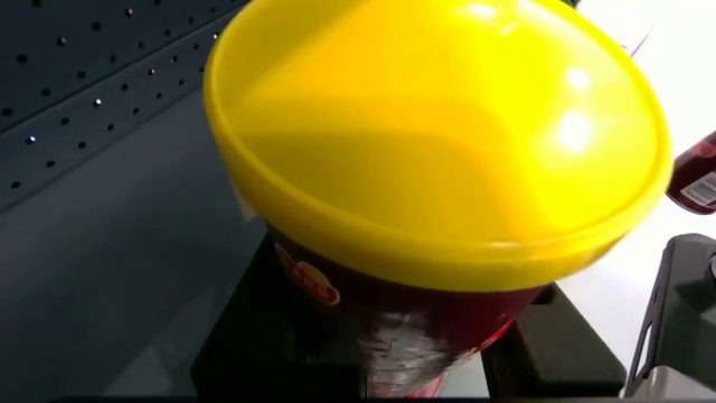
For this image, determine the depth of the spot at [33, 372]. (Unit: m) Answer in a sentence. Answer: Its depth is about 0.209 m.
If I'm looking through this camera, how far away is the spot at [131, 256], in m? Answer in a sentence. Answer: The depth is 0.253 m.
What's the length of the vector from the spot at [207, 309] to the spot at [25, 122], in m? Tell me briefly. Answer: Approximately 0.175 m.
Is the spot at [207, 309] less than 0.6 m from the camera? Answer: yes
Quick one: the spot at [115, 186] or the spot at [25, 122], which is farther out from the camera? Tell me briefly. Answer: Looks like the spot at [115, 186].
